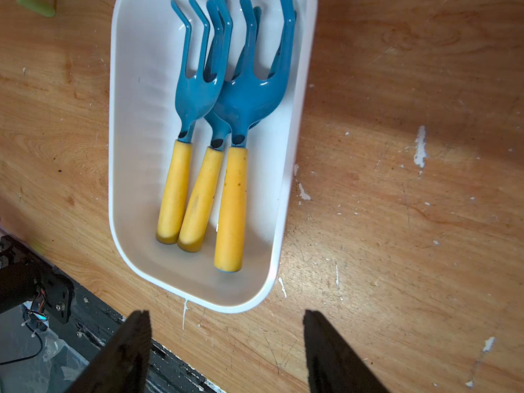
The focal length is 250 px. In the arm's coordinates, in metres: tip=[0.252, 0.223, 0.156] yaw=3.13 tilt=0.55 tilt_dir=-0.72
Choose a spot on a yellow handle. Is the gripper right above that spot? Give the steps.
Yellow handle: pixel (232, 210)
Where the gripper would land: (282, 254)
Gap right in the image ≈ -0.051 m
Gap up in the image ≈ 0.017 m
Image right, in the arm's axes = (cos(yaw), sin(yaw)) = (cos(3.13), sin(3.13)) = (-1.000, 0.012)
Image up, in the arm's axes = (-sin(yaw), cos(yaw)) = (-0.012, -1.000)
Move = gap right × image right + gap up × image up = -0.051 × (-1.000, 0.012) + 0.017 × (-0.012, -1.000) = (0.051, -0.018) m
New position = tip + move = (0.252, 0.223) + (0.051, -0.018) = (0.303, 0.205) m
Length of the move = √(0.051² + (-0.018)²) = 0.054 m
Lined up (within 0.02 m)? 0.054 ≥ 0.02, so no
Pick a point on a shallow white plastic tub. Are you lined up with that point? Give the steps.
Shallow white plastic tub: pixel (147, 26)
Where the gripper would land: (282, 254)
Gap right in the image ≈ -0.133 m
Gap up in the image ≈ 0.167 m
Image right, in the arm's axes = (cos(yaw), sin(yaw)) = (cos(3.13), sin(3.13)) = (-1.000, 0.012)
Image up, in the arm's axes = (-sin(yaw), cos(yaw)) = (-0.012, -1.000)
Move = gap right × image right + gap up × image up = -0.133 × (-1.000, 0.012) + 0.167 × (-0.012, -1.000) = (0.131, -0.169) m
New position = tip + move = (0.252, 0.223) + (0.131, -0.169) = (0.383, 0.054) m
Length of the move = √(0.131² + (-0.169)²) = 0.214 m
Lined up (within 0.02 m)? 0.214 ≥ 0.02, so no
